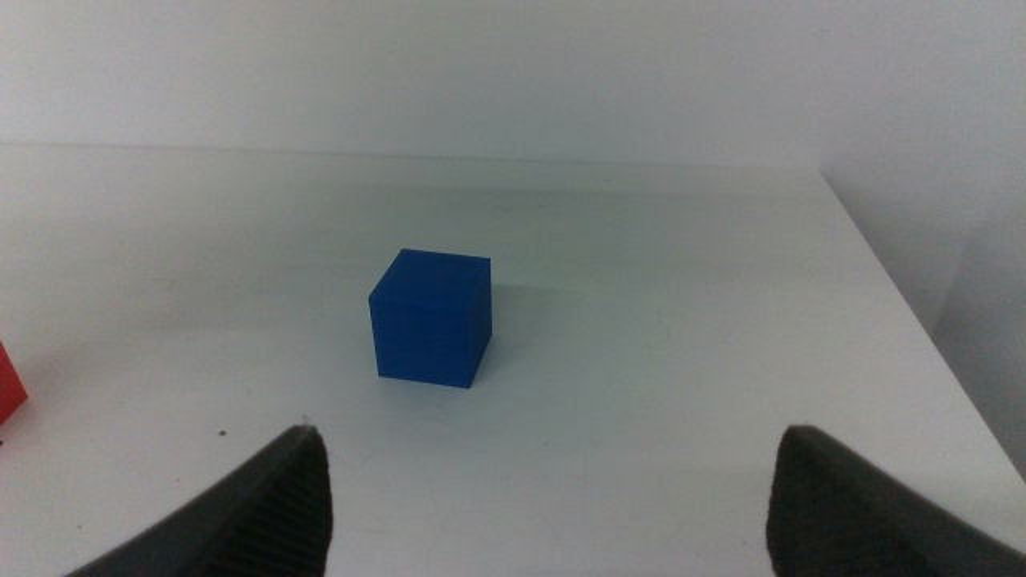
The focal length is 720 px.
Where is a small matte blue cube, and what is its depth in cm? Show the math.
Position in the image: (433, 290)
Opposite edges: (422, 381), (437, 253)
Span in the image = √((437 − 422)² + (381 − 253)²) = 129 px
Actual span ≈ 6.8 cm
Distance from the camera = focal length × actual span ÷ span in the image = 720 × 6.8 ÷ 129 = 38.0 cm
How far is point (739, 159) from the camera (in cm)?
63.4
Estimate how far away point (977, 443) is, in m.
0.355
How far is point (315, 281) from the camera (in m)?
0.473
